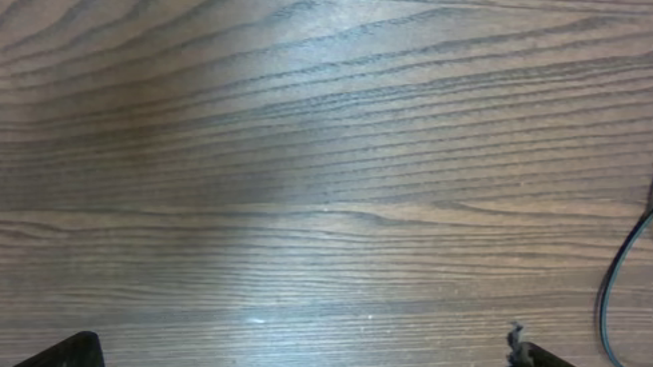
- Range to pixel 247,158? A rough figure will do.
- ~26 cm.
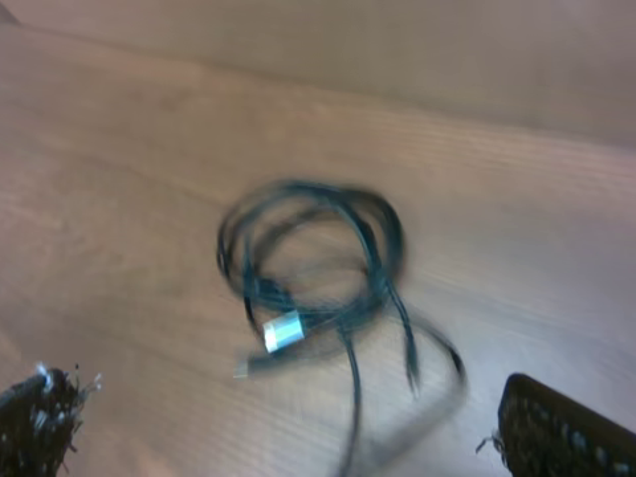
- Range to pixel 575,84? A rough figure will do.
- ~34 cm.
